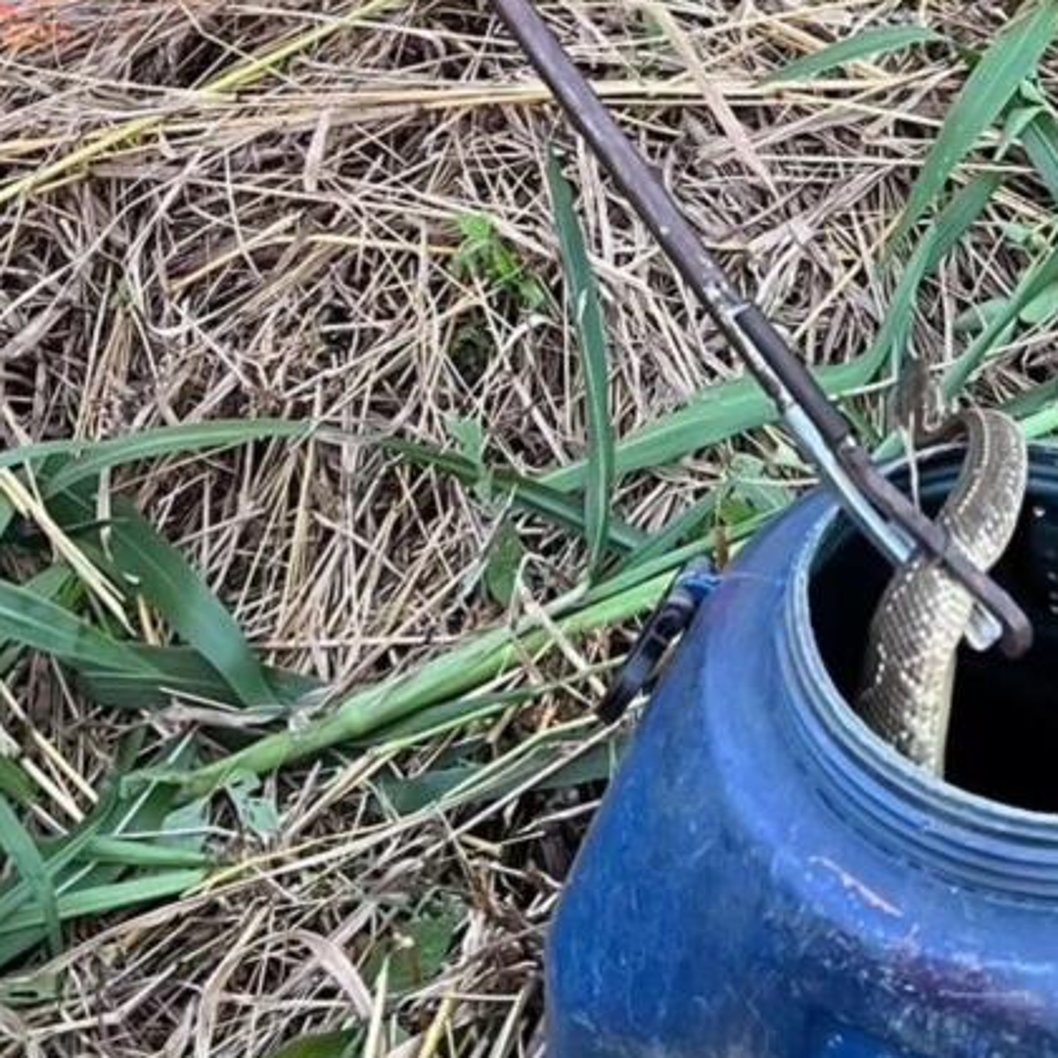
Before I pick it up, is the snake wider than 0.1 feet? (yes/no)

Yes.

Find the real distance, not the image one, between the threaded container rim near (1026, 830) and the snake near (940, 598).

Approximately 0.4 feet.

